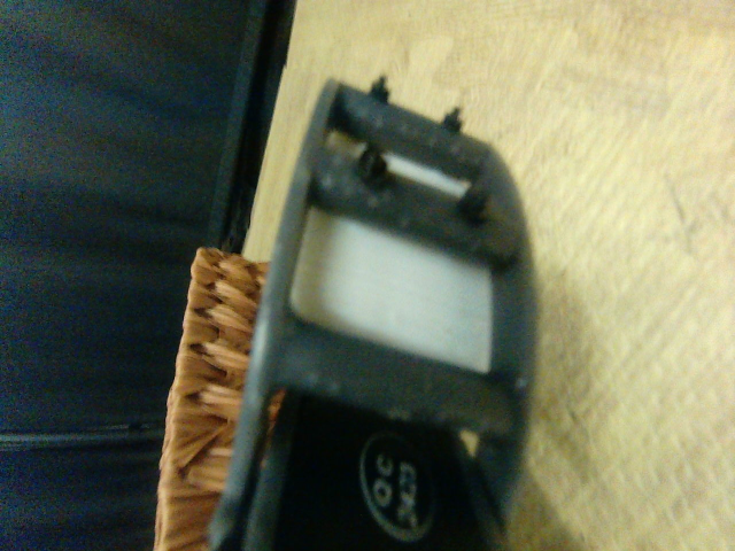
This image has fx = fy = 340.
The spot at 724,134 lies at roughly 2.4 inches from the camera.
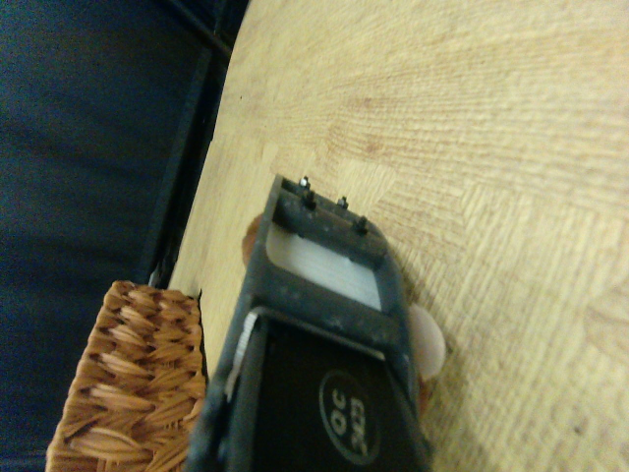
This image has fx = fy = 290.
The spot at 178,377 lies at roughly 7.8 inches from the camera.
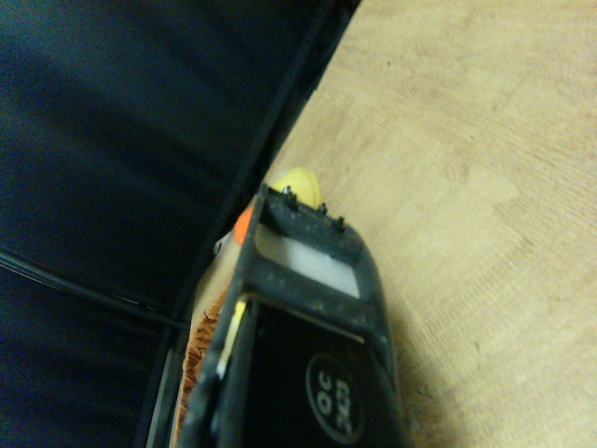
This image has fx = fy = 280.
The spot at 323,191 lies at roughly 12.2 inches from the camera.
